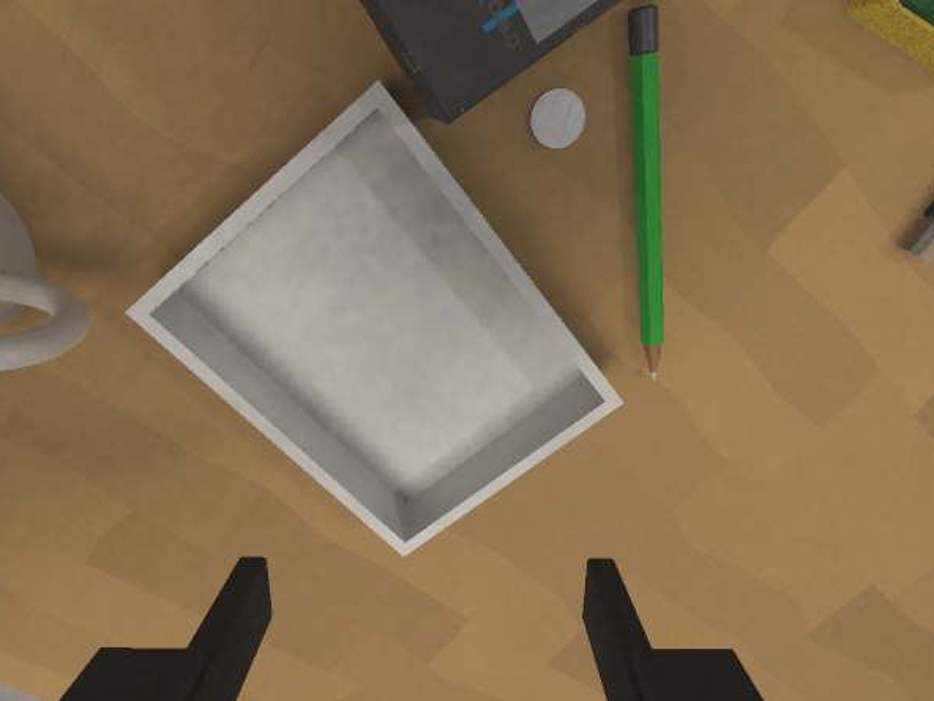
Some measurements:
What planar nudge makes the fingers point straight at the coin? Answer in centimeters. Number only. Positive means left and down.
[-4.3, -10.5]
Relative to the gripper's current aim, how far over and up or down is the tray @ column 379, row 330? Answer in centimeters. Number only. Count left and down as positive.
[2.5, -2.7]
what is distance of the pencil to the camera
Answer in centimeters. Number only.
21.4
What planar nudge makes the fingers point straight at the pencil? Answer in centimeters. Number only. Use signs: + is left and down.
[-7.6, -8.5]
